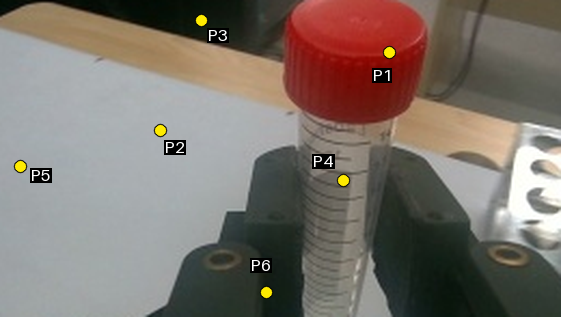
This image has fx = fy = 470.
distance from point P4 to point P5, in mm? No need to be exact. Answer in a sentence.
The direct distance between point P4 and point P5 works out to 330 millimeters.

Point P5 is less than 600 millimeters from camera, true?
yes

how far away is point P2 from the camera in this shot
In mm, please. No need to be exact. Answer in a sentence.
The camera sees point P2 at a depth of 377 millimeters.

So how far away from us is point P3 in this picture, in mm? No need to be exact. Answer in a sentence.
In camera coordinates, point P3 has a depth of 1525 millimeters.

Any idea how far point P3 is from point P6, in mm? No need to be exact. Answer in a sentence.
In the real scene, point P3 and point P6 are separated by 1538 millimeters, point to point.

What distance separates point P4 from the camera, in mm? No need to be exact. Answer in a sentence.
The image puts point P4 at a depth of 78 millimeters.

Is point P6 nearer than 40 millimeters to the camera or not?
no

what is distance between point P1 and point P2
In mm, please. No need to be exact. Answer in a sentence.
The segment joining point P1 and point P2 has a length of 334 millimeters.

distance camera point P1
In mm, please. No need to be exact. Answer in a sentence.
From where the picture was taken, point P1 is about 61 millimeters away.

